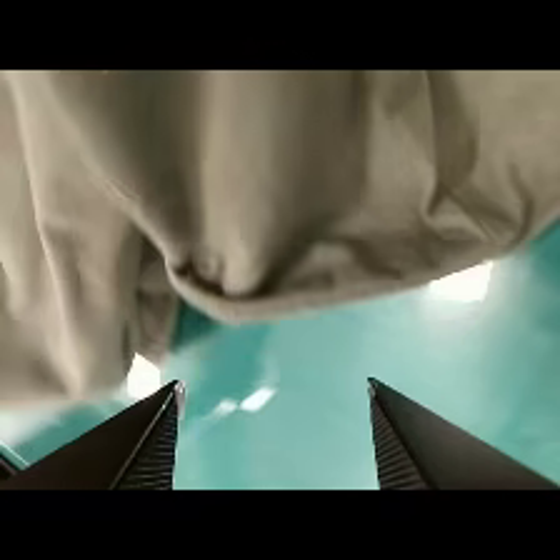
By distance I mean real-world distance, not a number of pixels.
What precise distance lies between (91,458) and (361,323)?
145 mm

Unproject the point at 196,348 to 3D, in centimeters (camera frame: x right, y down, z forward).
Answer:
(-2.5, 2.0, 30.7)

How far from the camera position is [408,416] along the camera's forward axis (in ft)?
0.48

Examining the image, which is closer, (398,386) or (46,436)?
(398,386)

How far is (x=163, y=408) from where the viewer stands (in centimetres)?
14.6

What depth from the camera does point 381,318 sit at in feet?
0.74

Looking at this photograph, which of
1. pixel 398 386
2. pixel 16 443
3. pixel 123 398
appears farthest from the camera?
pixel 16 443

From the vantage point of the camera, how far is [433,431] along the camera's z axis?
0.13 metres

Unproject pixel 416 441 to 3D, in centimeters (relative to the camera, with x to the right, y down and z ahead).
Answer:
(4.2, 3.1, 13.8)

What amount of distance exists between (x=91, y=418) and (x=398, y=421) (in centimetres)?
31.5

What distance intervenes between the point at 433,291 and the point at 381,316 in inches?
0.97

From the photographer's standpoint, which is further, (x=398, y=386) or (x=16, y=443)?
(x=16, y=443)

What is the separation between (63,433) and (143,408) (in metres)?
0.35

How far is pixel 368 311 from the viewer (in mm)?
230

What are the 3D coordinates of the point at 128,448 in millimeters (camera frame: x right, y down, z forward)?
(-24, 29, 123)

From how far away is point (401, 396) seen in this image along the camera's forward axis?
0.16m

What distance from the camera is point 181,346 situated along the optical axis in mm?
315

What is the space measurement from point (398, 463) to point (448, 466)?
3.0 centimetres

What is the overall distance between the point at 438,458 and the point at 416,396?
106 mm

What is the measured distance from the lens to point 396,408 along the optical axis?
6.10 inches

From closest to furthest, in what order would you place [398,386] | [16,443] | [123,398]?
[398,386], [123,398], [16,443]

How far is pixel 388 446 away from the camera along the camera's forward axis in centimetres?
16.0
